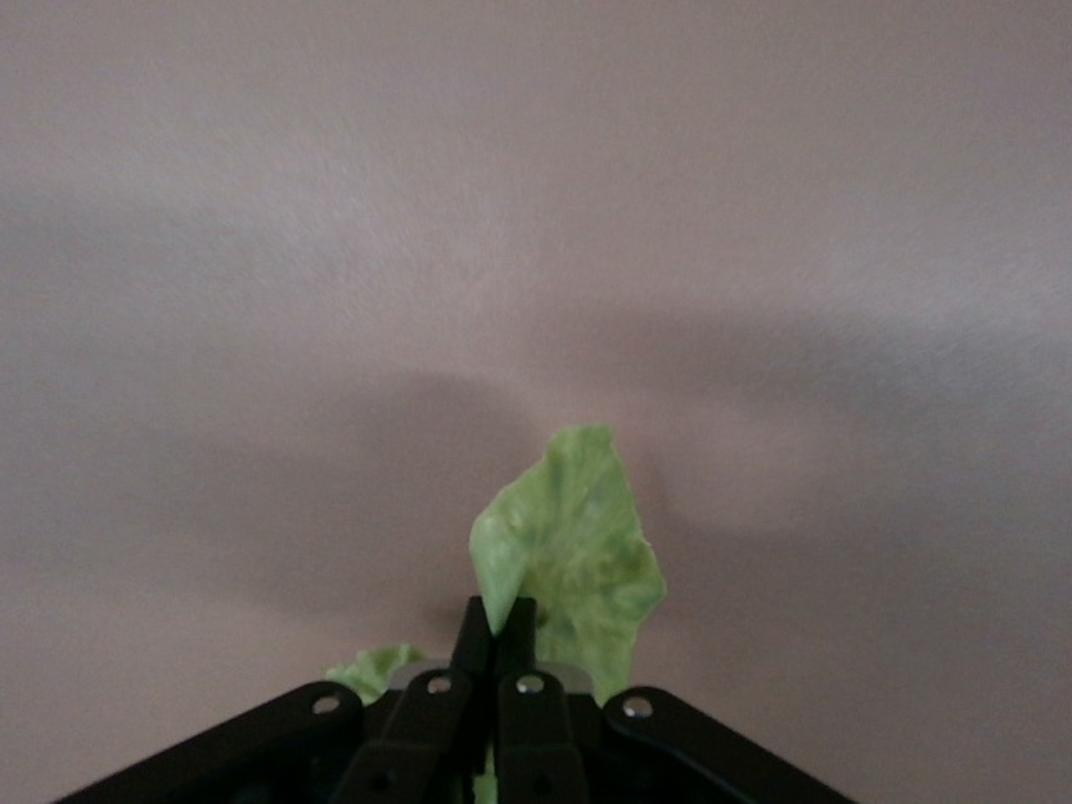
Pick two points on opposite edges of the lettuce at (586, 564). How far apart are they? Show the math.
Physical span ≈ 4.0 cm
Endpoints: (484, 600), (647, 543)
Apparent span = √((647 − 484)² + (600 − 543)²) = 173 px
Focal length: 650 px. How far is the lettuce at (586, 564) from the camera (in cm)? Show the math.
Depth = focal length × physical span / apparent span = 650 × 4.0 / 173 = 15.0 cm
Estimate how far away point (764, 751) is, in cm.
9.9
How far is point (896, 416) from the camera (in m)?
0.234
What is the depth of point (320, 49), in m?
0.221
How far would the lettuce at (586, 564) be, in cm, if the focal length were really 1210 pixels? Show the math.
Depth = focal length × physical span / apparent span = 1210 × 4.0 / 173 = 28.0 cm
